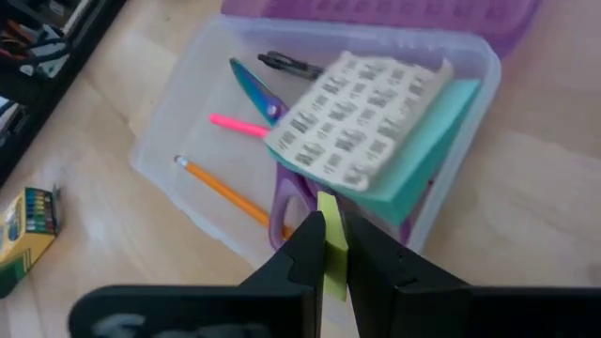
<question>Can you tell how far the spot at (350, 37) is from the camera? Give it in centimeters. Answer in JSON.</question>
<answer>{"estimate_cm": 16.0}</answer>
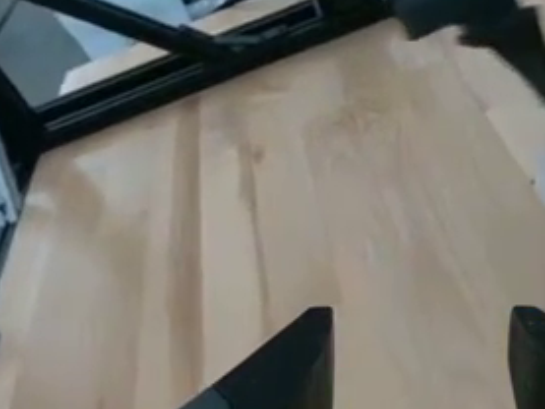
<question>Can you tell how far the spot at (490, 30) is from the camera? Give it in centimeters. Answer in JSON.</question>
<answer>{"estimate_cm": 25.1}</answer>
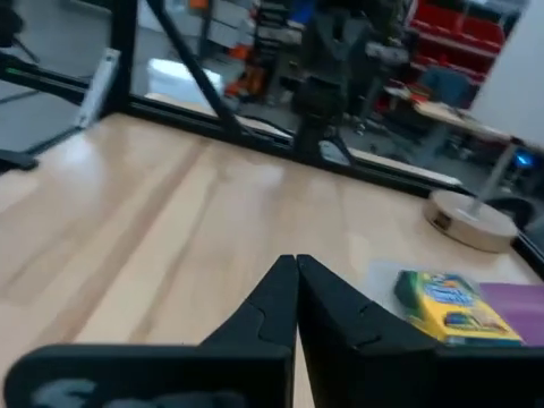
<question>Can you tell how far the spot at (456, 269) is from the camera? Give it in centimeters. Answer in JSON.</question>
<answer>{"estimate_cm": 49.9}</answer>
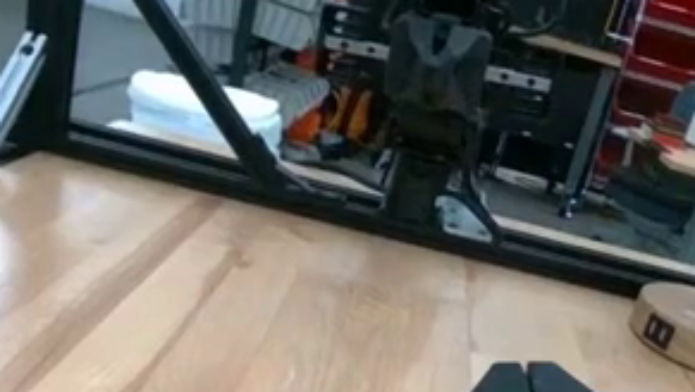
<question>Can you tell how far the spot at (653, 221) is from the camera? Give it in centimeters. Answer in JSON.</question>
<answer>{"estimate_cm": 341.9}</answer>
